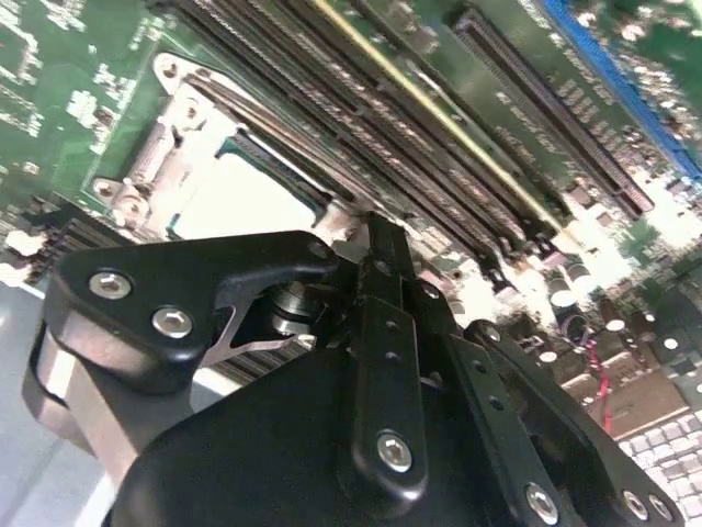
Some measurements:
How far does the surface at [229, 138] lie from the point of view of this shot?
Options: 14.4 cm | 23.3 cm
14.4 cm
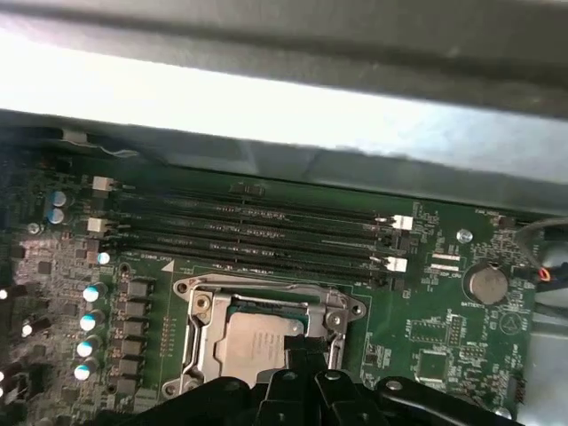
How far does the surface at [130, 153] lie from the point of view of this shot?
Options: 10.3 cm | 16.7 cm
16.7 cm
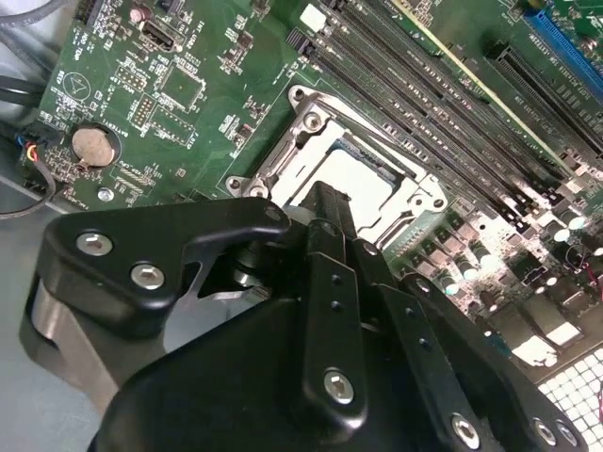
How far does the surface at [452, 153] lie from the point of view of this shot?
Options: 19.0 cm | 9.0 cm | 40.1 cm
19.0 cm
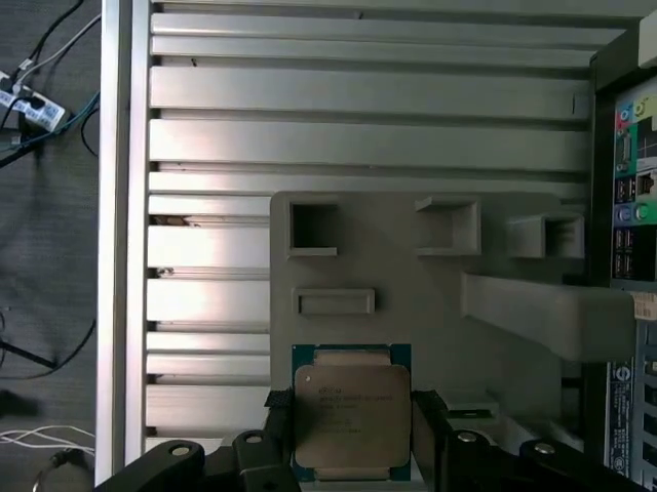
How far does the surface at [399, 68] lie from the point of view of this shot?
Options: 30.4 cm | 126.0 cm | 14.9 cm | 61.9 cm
30.4 cm
